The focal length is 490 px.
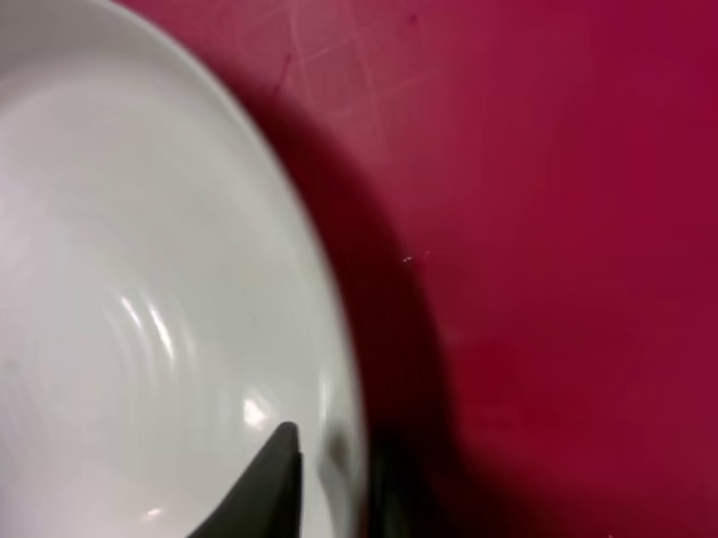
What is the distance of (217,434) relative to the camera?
0.107m

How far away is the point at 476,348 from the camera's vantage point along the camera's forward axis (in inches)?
3.55

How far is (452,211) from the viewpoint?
0.299 ft

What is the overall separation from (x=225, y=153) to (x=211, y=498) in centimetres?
7.8

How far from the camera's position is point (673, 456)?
0.267 feet

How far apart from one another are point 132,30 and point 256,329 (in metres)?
0.073

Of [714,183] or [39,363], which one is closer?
[714,183]

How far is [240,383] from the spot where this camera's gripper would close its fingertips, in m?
0.024

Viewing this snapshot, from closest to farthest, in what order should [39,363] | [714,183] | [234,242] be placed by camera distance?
[714,183] < [234,242] < [39,363]

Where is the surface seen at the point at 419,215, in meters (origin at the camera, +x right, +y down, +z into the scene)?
(0.011, -0.010, 0.093)

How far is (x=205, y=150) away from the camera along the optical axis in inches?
3.99

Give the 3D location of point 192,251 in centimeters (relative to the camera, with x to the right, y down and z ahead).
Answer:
(-3.7, -0.4, 10.5)

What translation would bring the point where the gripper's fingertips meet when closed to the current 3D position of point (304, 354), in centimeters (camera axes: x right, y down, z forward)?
(-0.6, -1.7, 0.2)

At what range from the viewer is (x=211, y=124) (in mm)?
101

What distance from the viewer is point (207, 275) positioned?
0.340 ft

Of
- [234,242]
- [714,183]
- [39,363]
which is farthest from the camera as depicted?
[39,363]

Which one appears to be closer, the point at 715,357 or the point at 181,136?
the point at 715,357

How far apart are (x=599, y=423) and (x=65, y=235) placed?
127 mm

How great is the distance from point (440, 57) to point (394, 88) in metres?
0.010

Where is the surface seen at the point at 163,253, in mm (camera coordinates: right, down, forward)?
(-44, -4, 108)

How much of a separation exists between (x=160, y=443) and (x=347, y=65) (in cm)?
9.5

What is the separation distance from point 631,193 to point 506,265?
2.3 centimetres

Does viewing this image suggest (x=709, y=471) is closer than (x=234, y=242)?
Yes

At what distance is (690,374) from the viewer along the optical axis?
0.080 metres

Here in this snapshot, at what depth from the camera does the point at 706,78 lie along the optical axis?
2.99 inches

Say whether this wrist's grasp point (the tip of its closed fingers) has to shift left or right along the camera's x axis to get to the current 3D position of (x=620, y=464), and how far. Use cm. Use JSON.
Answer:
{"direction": "right", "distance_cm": 4.9}
